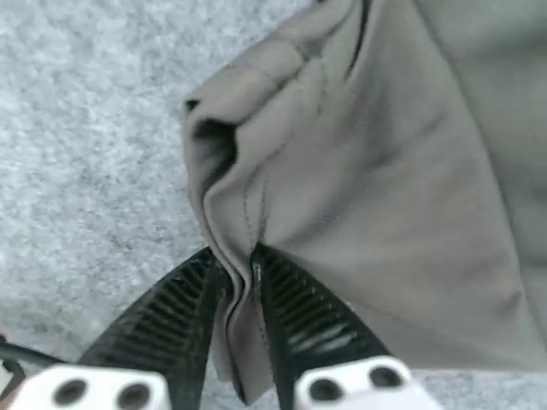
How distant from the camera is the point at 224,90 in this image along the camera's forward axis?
94 millimetres

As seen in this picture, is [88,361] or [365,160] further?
[365,160]

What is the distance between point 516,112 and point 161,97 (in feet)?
0.295

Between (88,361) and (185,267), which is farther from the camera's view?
(185,267)

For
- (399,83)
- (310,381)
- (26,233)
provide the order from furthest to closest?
(26,233), (399,83), (310,381)

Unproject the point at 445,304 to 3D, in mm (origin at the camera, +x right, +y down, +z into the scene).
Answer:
(58, 34, 128)

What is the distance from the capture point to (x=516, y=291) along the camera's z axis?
12.3cm

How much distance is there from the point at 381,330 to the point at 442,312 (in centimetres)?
2.1

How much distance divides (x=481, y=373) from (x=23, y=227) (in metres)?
0.167

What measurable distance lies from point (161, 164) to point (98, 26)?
36 millimetres

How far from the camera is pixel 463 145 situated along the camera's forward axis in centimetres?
10.3

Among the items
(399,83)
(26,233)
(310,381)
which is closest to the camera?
(310,381)

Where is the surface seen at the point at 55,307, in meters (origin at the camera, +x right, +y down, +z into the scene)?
(-0.073, 0.037, 0.132)

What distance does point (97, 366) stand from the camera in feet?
0.257

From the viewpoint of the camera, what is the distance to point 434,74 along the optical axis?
95 millimetres

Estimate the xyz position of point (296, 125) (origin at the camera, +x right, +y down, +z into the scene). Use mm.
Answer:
(7, -19, 100)

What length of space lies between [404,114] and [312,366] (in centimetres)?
6.5

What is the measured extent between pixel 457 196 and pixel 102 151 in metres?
0.100

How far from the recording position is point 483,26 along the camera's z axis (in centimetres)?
8.9

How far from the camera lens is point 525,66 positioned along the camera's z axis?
9.3cm

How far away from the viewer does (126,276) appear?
0.127 m

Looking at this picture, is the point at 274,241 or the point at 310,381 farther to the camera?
the point at 274,241

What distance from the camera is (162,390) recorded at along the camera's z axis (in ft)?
0.237
